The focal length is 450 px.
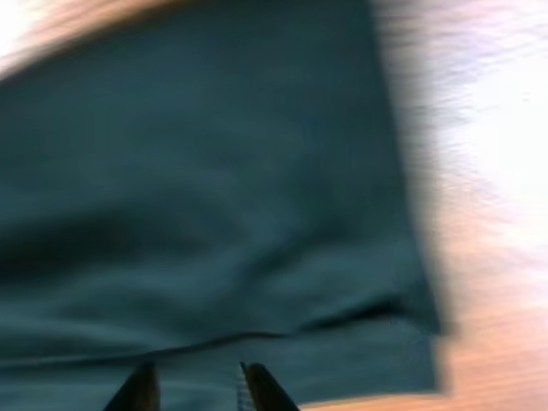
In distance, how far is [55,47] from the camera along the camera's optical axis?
0.110m

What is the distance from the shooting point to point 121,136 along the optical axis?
126 mm

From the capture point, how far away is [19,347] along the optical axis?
0.588 feet

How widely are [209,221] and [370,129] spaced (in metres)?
0.057

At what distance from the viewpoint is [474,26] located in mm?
121

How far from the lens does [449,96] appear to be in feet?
0.433

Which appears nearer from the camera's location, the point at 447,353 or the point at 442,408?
the point at 447,353

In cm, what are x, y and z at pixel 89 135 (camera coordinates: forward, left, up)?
(12.5, 5.4, 2.1)

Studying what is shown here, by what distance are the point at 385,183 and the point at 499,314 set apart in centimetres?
8.8

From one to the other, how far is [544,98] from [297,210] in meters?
0.075

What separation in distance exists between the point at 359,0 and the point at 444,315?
0.132 metres

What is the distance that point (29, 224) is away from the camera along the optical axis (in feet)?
0.459

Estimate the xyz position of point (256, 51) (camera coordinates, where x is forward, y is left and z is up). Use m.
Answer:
(0.117, 0.005, 0.040)

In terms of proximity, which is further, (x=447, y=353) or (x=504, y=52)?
(x=447, y=353)

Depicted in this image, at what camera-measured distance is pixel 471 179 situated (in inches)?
5.91

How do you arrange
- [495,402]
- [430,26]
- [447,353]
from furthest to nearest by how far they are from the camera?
[495,402]
[447,353]
[430,26]

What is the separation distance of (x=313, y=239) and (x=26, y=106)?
0.333 feet

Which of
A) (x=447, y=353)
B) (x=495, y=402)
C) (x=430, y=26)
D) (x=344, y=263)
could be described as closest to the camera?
(x=430, y=26)

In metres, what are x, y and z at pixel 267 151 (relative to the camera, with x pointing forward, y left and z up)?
(0.136, 0.003, 0.016)

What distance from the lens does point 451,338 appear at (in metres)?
0.201

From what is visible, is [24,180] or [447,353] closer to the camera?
[24,180]

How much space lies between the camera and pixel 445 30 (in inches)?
4.74

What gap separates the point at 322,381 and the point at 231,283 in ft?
0.270
